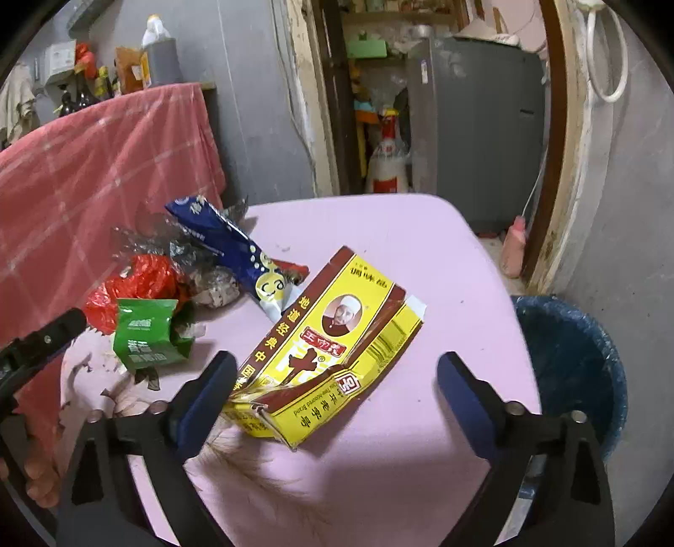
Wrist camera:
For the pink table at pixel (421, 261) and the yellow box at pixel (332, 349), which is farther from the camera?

the pink table

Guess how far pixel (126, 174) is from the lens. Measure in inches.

10.9 in

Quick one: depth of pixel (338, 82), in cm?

101.2 cm

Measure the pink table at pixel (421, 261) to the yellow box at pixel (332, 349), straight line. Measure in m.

0.115 m

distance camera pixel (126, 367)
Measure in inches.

5.2 in

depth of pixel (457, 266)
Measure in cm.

19.9 cm

